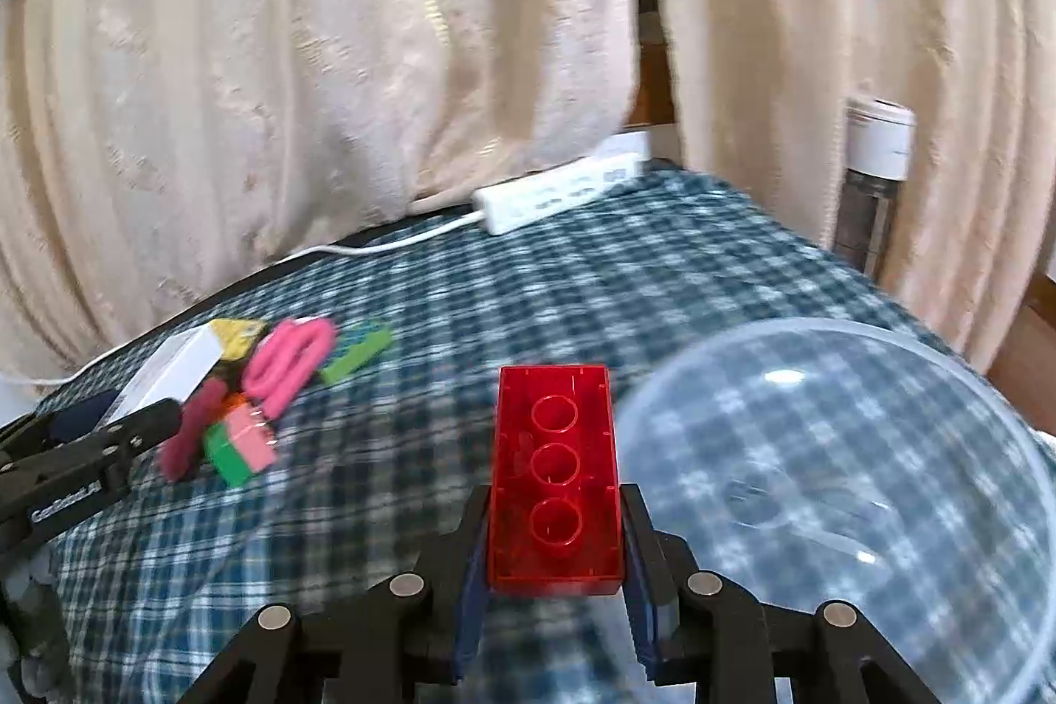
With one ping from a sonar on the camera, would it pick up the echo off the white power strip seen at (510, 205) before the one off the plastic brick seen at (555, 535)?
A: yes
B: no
B: no

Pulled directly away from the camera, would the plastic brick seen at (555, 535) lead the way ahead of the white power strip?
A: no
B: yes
A: no

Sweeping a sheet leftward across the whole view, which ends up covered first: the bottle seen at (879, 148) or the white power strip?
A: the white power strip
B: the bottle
B: the bottle

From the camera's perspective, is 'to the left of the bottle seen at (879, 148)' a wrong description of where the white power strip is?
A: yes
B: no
B: no

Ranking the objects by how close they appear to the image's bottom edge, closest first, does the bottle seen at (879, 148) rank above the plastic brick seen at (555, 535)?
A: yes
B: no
B: no

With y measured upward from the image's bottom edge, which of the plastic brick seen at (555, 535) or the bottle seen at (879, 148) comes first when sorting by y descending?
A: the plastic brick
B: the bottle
B: the bottle

